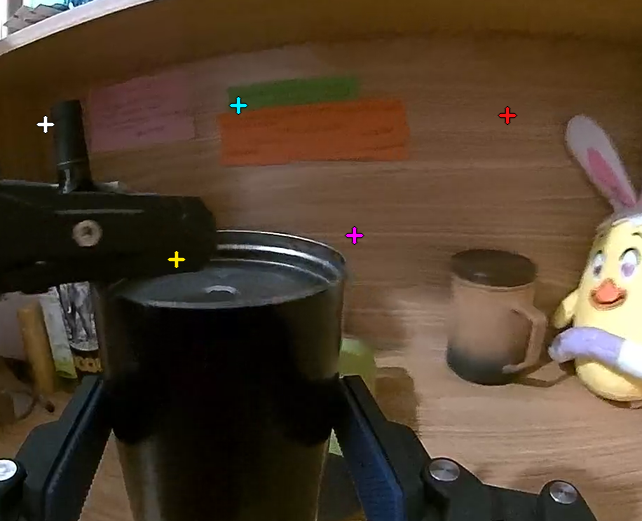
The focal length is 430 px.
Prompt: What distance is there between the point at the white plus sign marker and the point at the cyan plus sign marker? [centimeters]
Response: about 28.5cm

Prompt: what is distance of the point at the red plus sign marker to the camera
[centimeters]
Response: about 41.4cm

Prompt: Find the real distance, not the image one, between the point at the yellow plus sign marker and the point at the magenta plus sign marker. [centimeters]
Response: about 39.1cm

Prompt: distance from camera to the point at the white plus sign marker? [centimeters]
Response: about 48.6cm

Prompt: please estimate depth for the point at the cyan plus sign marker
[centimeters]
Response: about 45.7cm

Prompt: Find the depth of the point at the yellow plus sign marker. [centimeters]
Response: about 9.7cm

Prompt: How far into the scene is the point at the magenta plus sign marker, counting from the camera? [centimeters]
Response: about 48.0cm

